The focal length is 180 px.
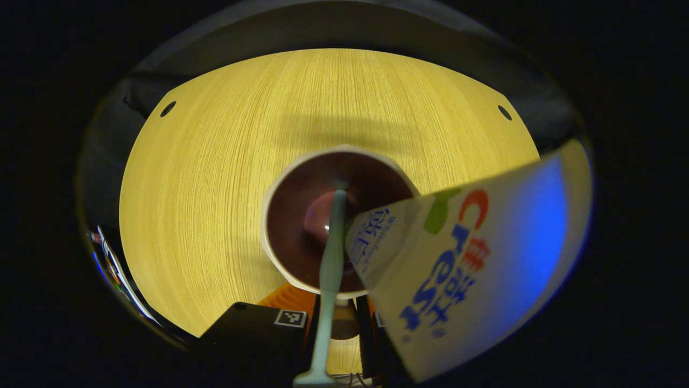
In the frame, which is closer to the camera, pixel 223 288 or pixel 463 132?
pixel 223 288

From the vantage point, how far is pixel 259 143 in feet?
0.853

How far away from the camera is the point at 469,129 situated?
0.295m

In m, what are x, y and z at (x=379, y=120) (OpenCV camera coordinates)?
(0.069, -0.160, 0.279)

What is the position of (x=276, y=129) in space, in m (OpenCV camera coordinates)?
(-0.115, -0.138, 0.265)

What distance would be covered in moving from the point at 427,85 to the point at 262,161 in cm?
43.1

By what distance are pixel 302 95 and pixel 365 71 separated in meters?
0.170

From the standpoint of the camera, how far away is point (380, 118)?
0.280 m

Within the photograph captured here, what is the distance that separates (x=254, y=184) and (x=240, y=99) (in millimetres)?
232

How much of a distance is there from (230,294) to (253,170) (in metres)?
0.265

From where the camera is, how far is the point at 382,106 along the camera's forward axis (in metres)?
0.284

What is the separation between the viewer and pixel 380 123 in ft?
0.915

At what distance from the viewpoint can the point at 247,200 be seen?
25.0cm

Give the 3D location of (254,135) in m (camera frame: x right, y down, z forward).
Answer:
(-0.156, -0.127, 0.261)

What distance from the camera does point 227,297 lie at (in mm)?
217

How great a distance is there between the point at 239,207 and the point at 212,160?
12.6 centimetres

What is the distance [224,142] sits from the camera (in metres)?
0.257

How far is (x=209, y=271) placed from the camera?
225 mm

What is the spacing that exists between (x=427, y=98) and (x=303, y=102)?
0.903ft
